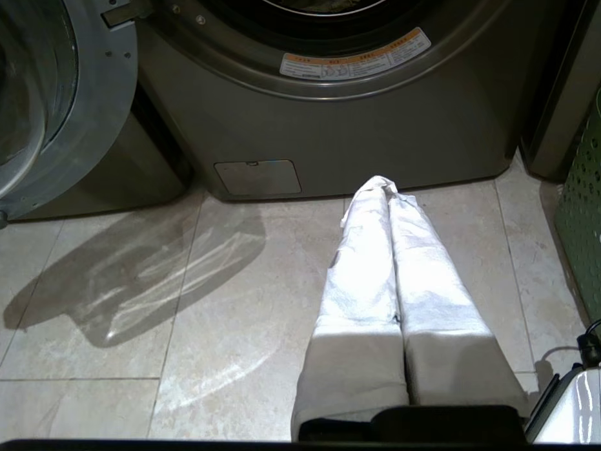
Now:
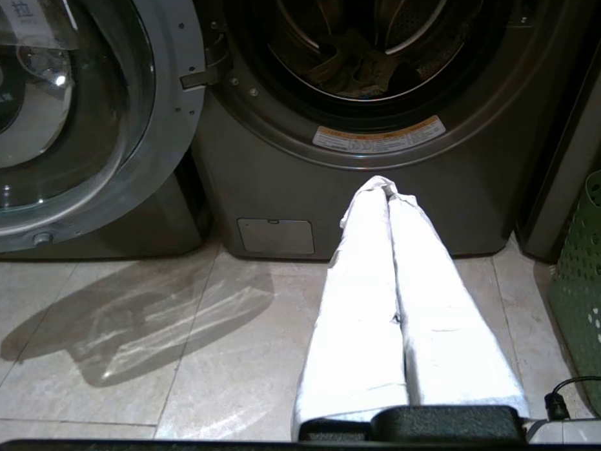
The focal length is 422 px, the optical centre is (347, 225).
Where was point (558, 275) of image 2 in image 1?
[565, 199]
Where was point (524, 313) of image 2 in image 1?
[528, 239]
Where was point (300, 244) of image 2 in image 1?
[285, 183]
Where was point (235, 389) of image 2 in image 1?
[232, 338]
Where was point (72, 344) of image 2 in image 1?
[72, 307]
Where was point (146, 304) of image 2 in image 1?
[138, 259]
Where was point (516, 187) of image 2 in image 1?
[518, 103]
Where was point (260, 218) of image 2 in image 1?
[238, 161]
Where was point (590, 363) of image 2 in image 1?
[596, 294]
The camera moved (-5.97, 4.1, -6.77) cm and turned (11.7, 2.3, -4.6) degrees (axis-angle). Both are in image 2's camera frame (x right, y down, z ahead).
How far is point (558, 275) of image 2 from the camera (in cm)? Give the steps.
Same point in image 1: (565, 199)
Lens distortion: small
Corrected for the turn = (565, 199) rotated by (-11.7, -2.3, 4.6) degrees = (544, 302)
Parallax in y = 302 - 275 = 27 px
Pixels from centre = 302 - 225 = 77 px
Depth = (focal length * move down - pixels from centre * move ahead) / parallax = (422 * 4.1 - 77 * (-6.77)) / 27 = (1730.2 - (-521.29)) / 27 = 2251.49 / 27 = 83.4 cm
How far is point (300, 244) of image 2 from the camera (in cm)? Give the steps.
Same point in image 1: (285, 183)
Lens distortion: small
Corrected for the turn = (285, 183) rotated by (-11.7, -2.3, 4.6) degrees = (268, 264)
Parallax in x = 268 - 300 = -32 px
Pixels from centre = 268 - 347 = -79 px
Depth = (focal length * move right - pixels from centre * move ahead) / parallax = (422 * (-5.97) - (-79) * (-6.77)) / (-32) = (-2519.34 - 534.83) / (-32) = -3054.17 / (-32) = 95.4 cm
